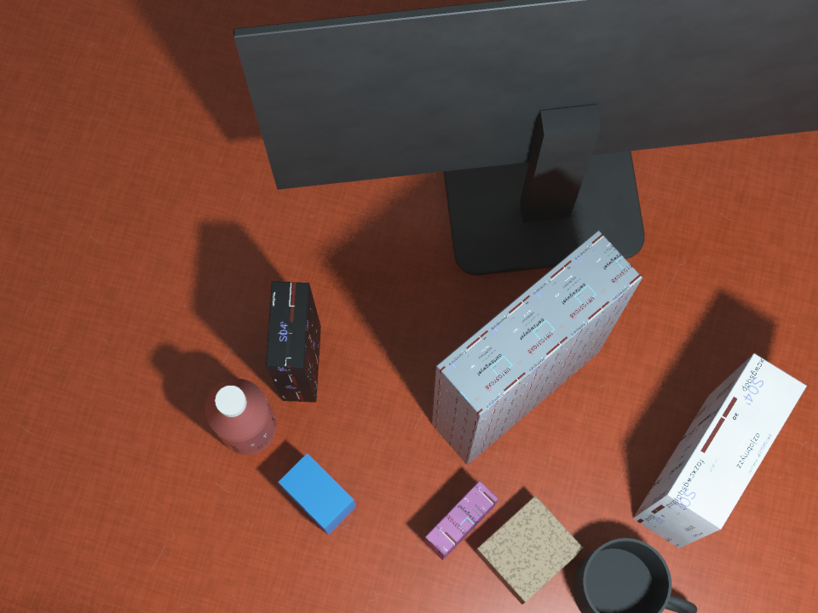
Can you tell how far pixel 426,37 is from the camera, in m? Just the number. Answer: 1.16
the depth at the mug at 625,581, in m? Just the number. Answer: 1.49
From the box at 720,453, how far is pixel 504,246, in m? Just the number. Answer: 0.39
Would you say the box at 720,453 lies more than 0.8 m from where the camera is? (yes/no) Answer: yes
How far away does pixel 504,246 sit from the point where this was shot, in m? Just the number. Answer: 1.58
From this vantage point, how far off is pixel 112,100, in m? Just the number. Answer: 1.64
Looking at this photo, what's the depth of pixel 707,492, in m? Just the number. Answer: 1.31
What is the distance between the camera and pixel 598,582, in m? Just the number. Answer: 1.49
